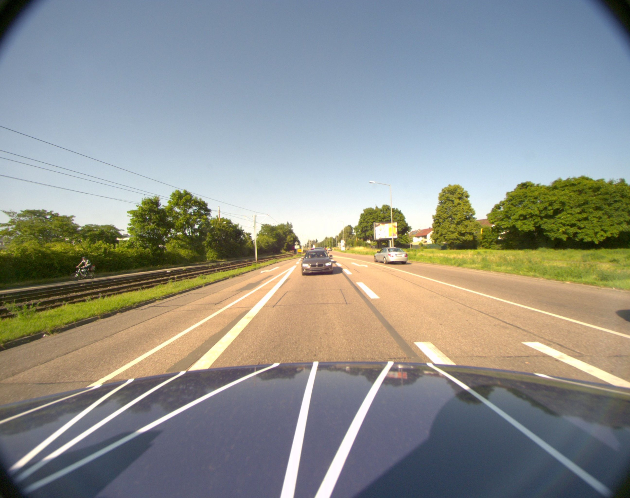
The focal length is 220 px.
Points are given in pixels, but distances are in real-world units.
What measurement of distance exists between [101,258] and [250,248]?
1497 inches

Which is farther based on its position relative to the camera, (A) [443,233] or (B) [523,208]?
(A) [443,233]

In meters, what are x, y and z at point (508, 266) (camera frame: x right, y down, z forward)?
(10.85, 0.87, 12.52)

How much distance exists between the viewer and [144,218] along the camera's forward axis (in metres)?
26.9

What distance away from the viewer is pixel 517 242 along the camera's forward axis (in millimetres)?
42780

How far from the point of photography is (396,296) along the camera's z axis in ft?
23.9

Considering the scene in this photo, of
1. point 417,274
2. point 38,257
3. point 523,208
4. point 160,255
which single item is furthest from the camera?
point 523,208

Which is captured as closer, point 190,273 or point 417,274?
point 417,274

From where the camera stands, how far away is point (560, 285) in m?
8.13

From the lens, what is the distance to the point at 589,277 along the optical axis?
8.83m

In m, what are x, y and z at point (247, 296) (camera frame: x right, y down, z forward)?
(-2.61, 1.72, 8.41)

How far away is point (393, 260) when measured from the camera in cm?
1694

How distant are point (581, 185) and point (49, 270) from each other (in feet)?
189

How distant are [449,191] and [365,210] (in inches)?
1195

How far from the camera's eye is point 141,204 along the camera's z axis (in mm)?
27154

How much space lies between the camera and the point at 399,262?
1651cm

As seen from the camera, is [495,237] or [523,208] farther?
[495,237]

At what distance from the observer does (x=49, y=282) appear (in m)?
16.8

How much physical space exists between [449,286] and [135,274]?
25.9 meters

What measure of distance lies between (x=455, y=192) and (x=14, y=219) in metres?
109

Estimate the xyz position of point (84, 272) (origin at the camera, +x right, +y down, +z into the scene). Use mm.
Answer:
(-18207, 1663, 17423)

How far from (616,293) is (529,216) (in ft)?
129

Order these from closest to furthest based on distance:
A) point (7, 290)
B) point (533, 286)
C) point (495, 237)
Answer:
point (533, 286)
point (7, 290)
point (495, 237)
